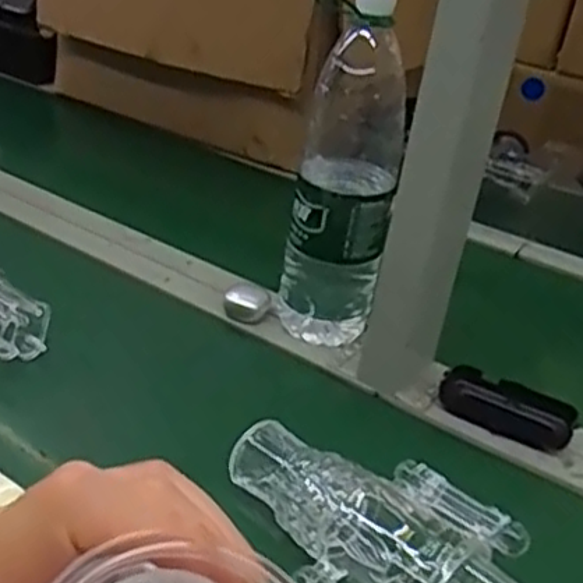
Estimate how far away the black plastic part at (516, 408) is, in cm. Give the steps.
Edge pixels: (440, 383), (573, 432)
True size ≈ 12.5 cm
Apparent size = √((573 - 440)² + (432 - 383)²) = 142 px
Focal length ≈ 840 px
Depth = focal length × true size / apparent size = 840 × 12.5 / 142 = 73.9 cm
